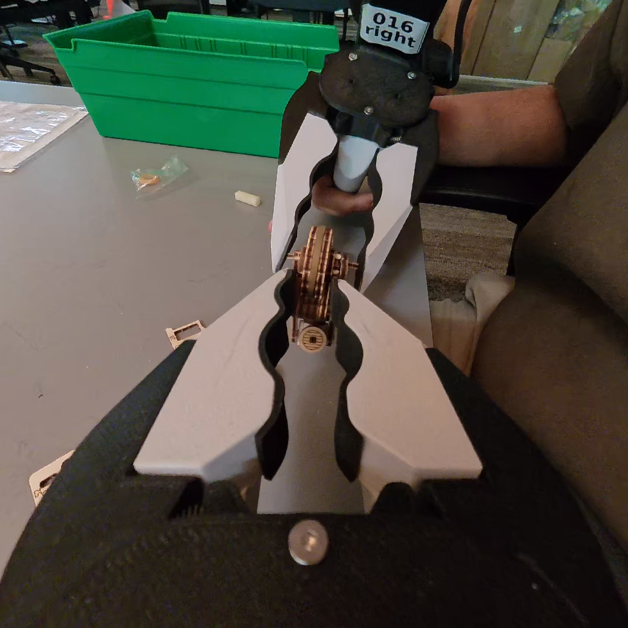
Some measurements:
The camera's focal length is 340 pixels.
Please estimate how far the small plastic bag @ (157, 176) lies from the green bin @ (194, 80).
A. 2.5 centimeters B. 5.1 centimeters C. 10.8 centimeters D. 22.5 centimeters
C
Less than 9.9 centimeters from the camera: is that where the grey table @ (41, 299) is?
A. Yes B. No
B
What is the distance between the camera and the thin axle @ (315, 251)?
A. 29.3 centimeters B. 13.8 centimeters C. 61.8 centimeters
B
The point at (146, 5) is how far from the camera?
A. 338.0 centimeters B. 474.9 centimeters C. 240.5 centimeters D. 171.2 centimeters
C
